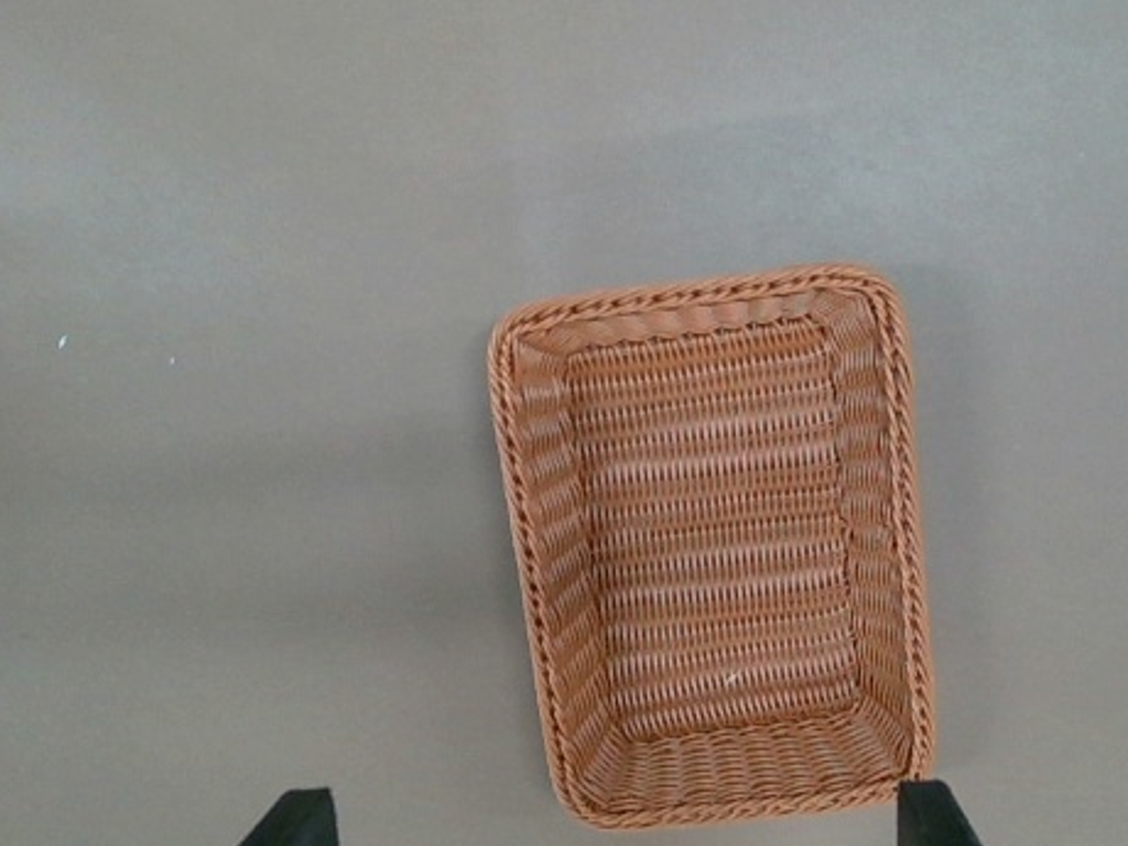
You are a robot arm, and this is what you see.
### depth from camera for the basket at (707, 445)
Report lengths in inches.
~24.2 inches

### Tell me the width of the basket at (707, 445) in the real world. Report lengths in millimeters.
~240 millimeters

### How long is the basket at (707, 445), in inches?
~13.3 inches

